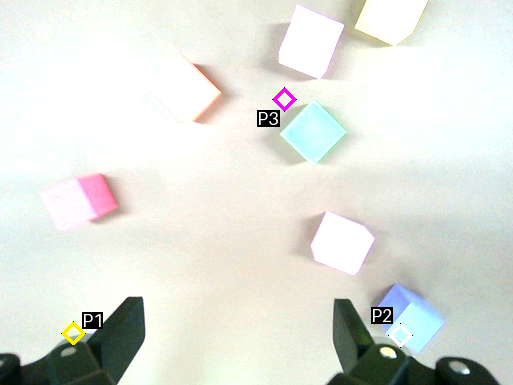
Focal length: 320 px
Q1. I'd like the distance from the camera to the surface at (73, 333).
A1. about 22.5 in

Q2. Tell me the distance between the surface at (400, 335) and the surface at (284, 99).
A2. about 15.3 in

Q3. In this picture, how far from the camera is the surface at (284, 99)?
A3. about 18.8 in

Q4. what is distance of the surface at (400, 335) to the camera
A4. about 18.5 in

